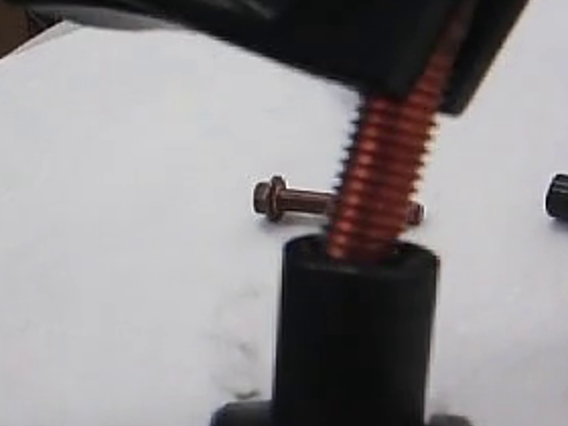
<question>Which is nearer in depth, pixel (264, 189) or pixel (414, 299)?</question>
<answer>Pixel (414, 299).</answer>
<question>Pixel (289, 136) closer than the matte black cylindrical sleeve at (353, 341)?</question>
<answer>Nope.</answer>
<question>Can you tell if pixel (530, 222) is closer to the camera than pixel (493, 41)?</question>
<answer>Nope.</answer>
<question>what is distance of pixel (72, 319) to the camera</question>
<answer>40.3 centimetres.</answer>
